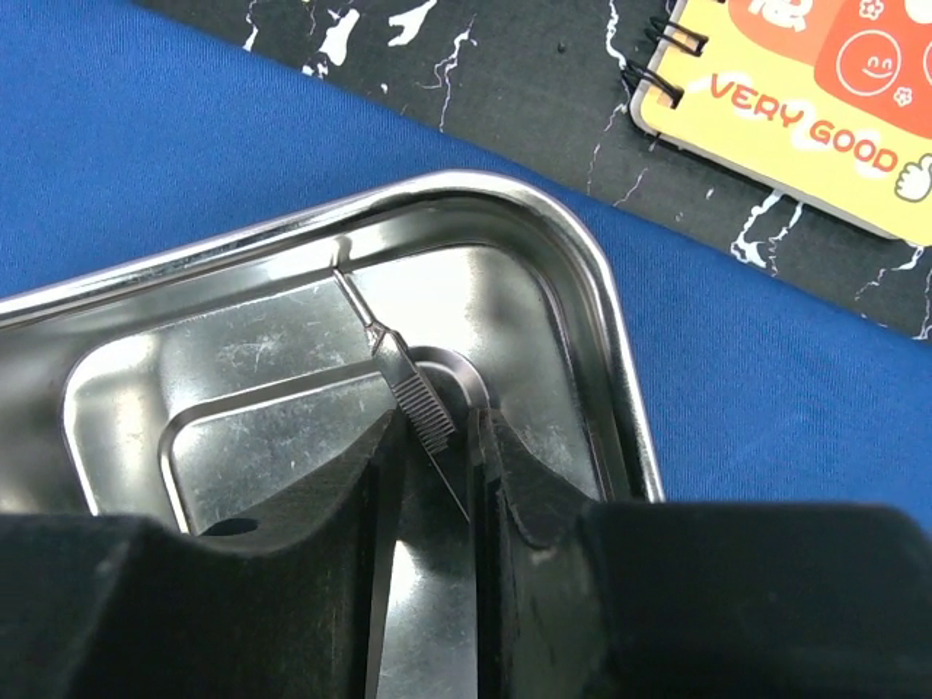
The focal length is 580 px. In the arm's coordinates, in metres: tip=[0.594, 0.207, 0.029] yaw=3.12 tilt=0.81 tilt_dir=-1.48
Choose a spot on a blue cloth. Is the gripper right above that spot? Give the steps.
Blue cloth: at (153, 139)
Going straight down, the gripper lands at: (435, 419)
Offset right in the picture ≈ -0.076 m
Offset up in the picture ≈ 0.073 m
Picture right, in the arm's axes = (cos(yaw), sin(yaw)) = (cos(3.12), sin(3.12)) = (-1.000, 0.022)
Picture up, in the arm's axes = (-sin(yaw), cos(yaw)) = (-0.022, -1.000)
Move = offset right × picture right + offset up × picture up = -0.076 × (-1.000, 0.022) + 0.073 × (-0.022, -1.000) = (0.074, -0.075) m
Target = tip + move = (0.594, 0.207) + (0.074, -0.075) = (0.668, 0.132) m
Distance to move = √(0.074² + (-0.075)²) = 0.105 m
Lined up (within 0.02 m)? 0.105 ≥ 0.02, so no
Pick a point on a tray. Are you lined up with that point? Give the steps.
Tray: at (185, 379)
Going straight down, the gripper lands at: (435, 419)
Offset right in the picture ≈ -0.069 m
Offset up in the picture ≈ 0.010 m
Picture right, in the arm's axes = (cos(yaw), sin(yaw)) = (cos(3.12), sin(3.12)) = (-1.000, 0.022)
Picture up, in the arm's axes = (-sin(yaw), cos(yaw)) = (-0.022, -1.000)
Move = offset right × picture right + offset up × picture up = -0.069 × (-1.000, 0.022) + 0.010 × (-0.022, -1.000) = (0.069, -0.012) m
Target = tip + move = (0.594, 0.207) + (0.069, -0.012) = (0.663, 0.195) m
Distance to move = √(0.069² + (-0.012)²) = 0.070 m
Lined up (within 0.02 m)? 0.070 ≥ 0.02, so no
